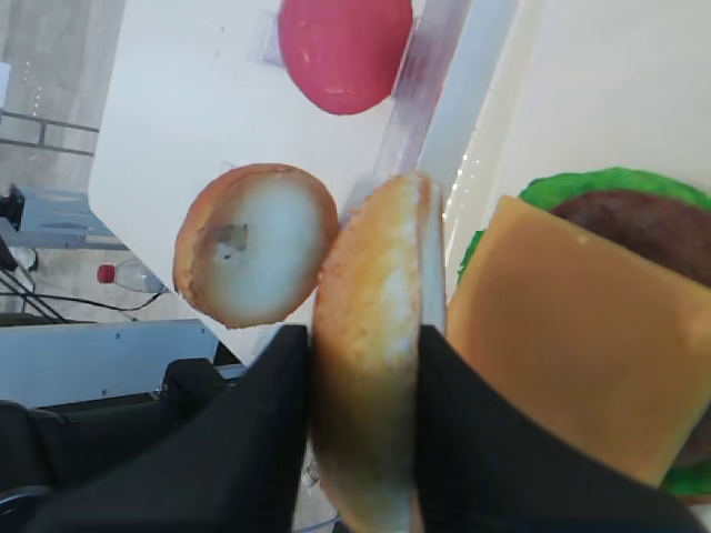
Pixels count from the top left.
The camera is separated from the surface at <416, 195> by 12.1 cm.
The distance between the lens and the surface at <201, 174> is 46.1 cm.
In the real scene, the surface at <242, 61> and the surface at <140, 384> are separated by 70.5 cm, point to point.
